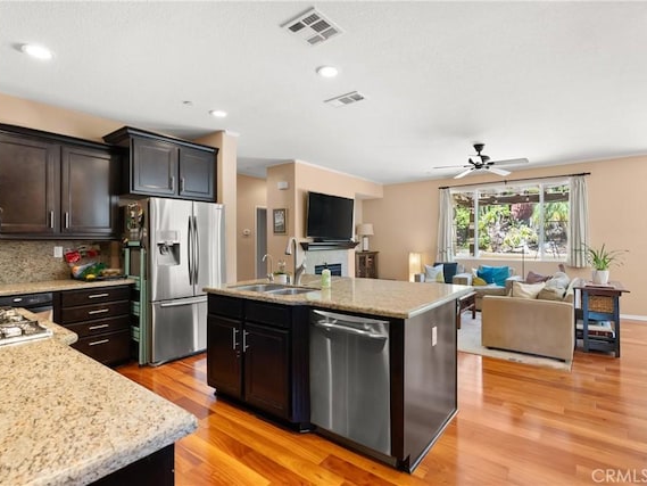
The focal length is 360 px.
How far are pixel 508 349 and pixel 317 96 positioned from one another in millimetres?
3380

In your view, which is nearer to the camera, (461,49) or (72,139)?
(461,49)

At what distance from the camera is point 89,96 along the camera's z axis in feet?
11.2

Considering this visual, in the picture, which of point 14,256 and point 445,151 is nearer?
point 14,256

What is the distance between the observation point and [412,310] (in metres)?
1.91

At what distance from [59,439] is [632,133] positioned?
20.0ft

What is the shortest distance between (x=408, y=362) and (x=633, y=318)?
579 cm

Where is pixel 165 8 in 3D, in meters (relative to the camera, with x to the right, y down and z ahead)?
(-0.94, -1.40, 2.17)

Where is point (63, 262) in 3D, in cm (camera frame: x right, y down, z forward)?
(-271, 20, 382)

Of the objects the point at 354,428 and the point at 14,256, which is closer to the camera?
the point at 354,428

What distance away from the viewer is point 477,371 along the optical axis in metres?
3.42

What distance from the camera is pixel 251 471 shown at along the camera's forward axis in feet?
6.65

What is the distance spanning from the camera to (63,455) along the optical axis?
618 millimetres

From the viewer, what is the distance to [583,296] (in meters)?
3.88

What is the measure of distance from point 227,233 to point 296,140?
158 cm

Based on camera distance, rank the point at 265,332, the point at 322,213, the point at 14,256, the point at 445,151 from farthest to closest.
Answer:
the point at 322,213
the point at 445,151
the point at 14,256
the point at 265,332

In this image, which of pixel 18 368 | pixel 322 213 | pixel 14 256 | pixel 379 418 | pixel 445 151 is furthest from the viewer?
pixel 322 213

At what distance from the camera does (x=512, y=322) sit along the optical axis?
3819mm

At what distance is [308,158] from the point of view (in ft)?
19.6

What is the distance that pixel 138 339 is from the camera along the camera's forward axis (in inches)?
147

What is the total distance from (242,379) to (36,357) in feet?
5.59

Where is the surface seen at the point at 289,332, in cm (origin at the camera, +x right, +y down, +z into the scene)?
(-22, 60, 237)

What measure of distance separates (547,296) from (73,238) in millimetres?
4929
